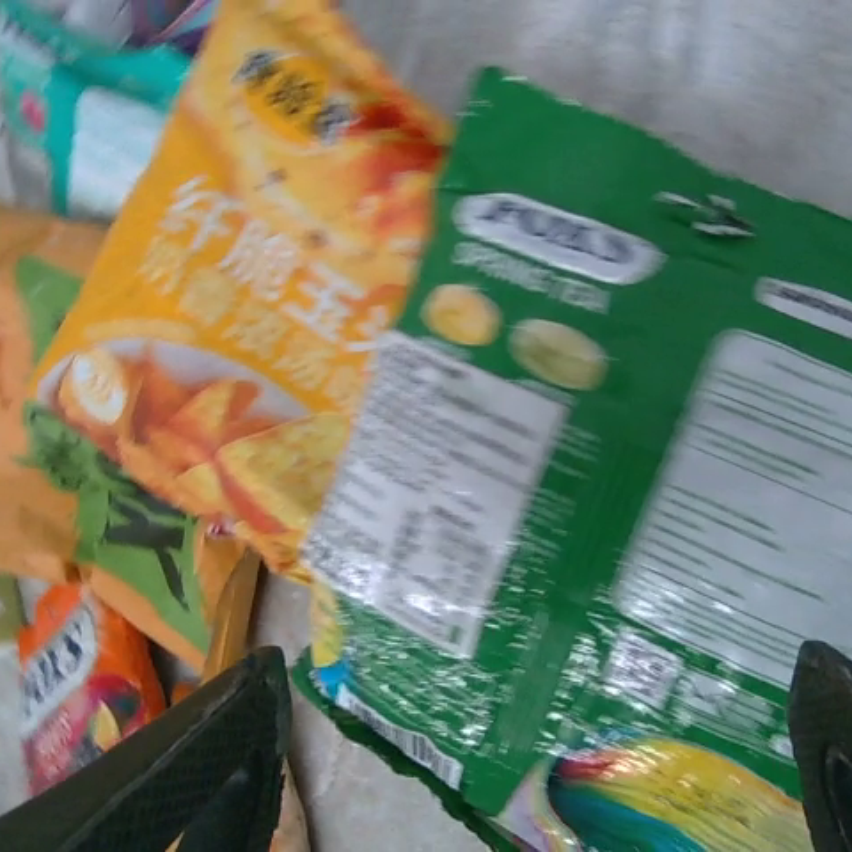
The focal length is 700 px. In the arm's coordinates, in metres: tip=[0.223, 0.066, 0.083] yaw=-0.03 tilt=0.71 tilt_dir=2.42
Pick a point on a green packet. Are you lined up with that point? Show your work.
Green packet: at (751, 480)
Where the gripper would land if it went straight down: (669, 606)
Gap right in the image ~ 0.013 m
Gap up in the image ~ 0.024 m
Image right, in the arm's axes = (cos(yaw), sin(yaw)) = (cos(-0.03), sin(-0.03)) = (1.000, -0.030)
Image up, in the arm's axes = (-sin(yaw), cos(yaw)) = (0.030, 1.000)
Move = gap right * image right + gap up * image up = 0.013 * (1.000, -0.030) + 0.024 * (0.030, 1.000) = (0.014, 0.024) m
New position = tip + move = (0.223, 0.066) + (0.014, 0.024) = (0.237, 0.090) m
Distance to move = sqrt(0.014**2 + 0.024**2) = 0.028 m
Lined up (within 0.02 m)? 0.028 >= 0.02, so no
